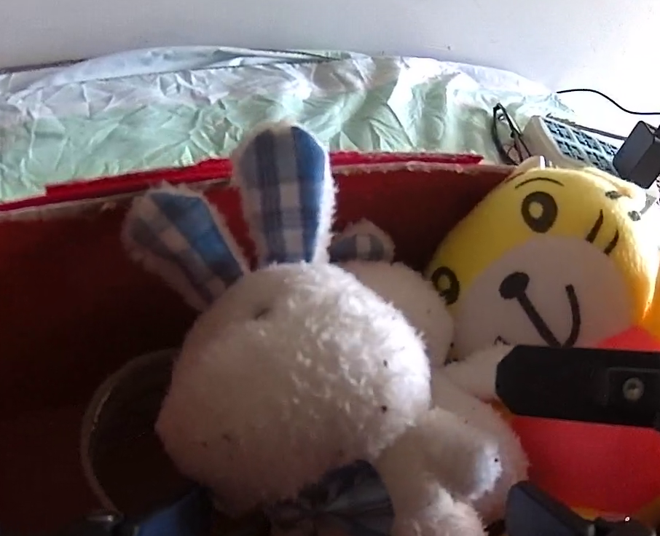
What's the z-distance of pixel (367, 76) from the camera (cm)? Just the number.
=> 55
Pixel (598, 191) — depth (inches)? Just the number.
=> 8
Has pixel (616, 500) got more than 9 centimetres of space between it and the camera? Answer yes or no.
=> yes
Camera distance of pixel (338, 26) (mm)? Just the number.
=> 565
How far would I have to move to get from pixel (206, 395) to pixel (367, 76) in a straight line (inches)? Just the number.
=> 19
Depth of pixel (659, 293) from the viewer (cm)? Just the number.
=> 18
